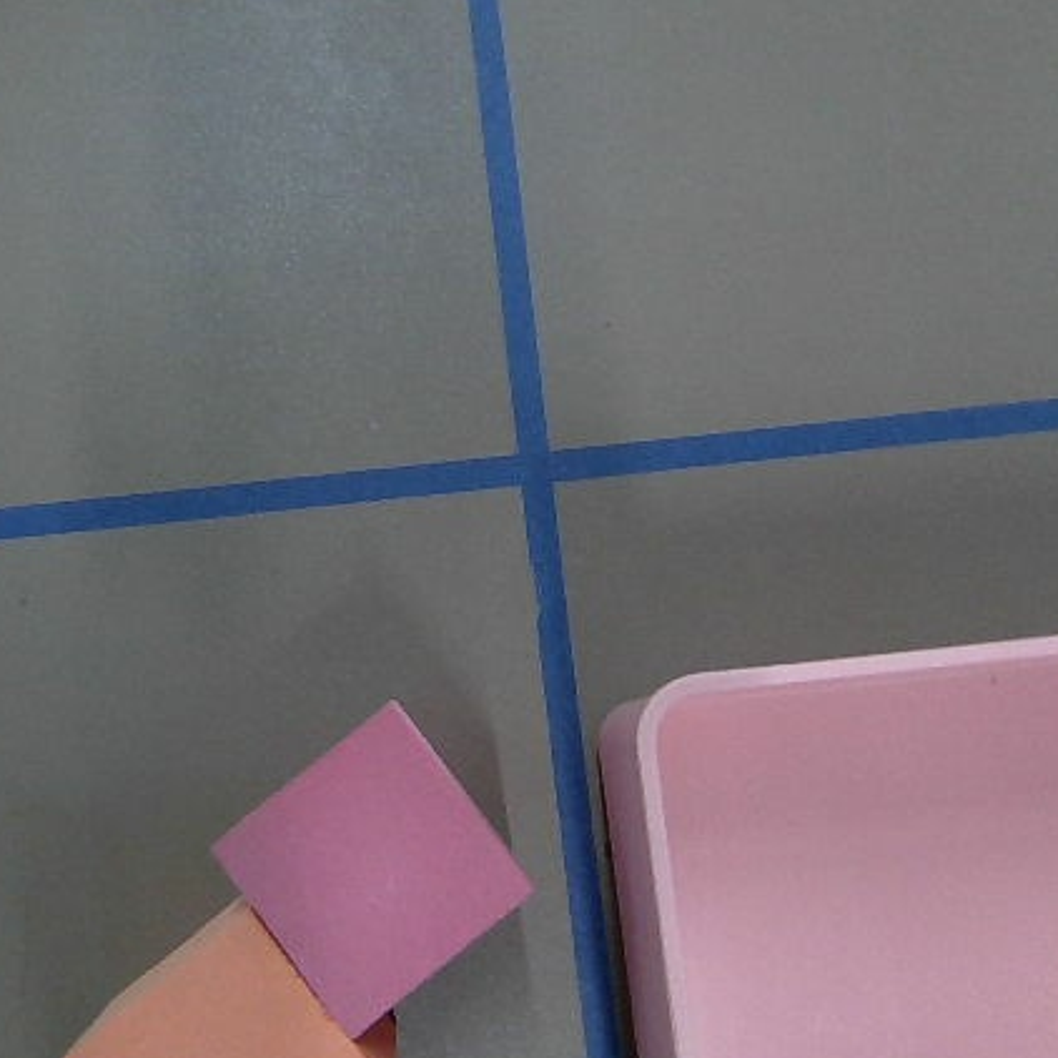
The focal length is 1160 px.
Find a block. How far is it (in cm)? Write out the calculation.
Pixel: (374, 871)
Edge pixels: (300, 776), (445, 962)
Size in pixels = √((445 - 300)² + (962 - 776)²) = 236 px
True size ≈ 6.0 cm
Depth = focal length × true size / size in pixels = 1160 × 6.0 / 236 = 29.5 cm
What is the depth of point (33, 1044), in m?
0.351
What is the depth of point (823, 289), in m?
0.376
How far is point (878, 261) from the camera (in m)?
0.377
